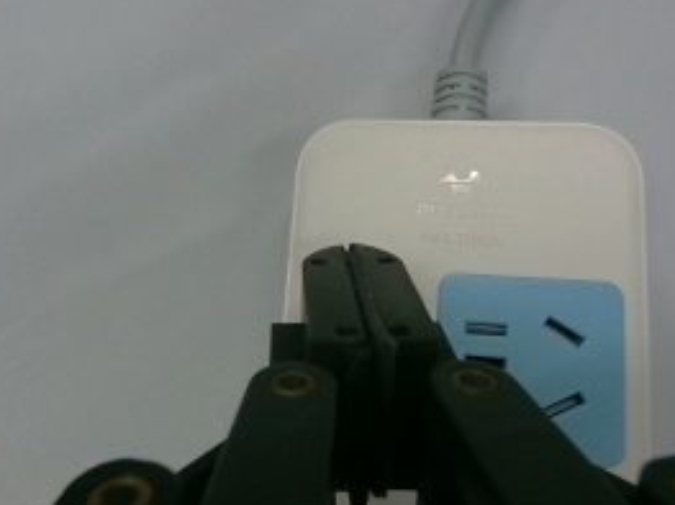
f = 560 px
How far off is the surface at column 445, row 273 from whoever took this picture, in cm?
About 11.3 cm

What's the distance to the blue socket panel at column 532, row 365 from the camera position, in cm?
About 10.8 cm

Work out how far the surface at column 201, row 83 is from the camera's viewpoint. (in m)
About 0.162 m

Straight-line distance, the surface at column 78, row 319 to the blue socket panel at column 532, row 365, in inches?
About 4.6 in

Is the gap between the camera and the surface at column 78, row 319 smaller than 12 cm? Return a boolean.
False

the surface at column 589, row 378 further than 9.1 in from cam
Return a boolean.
False

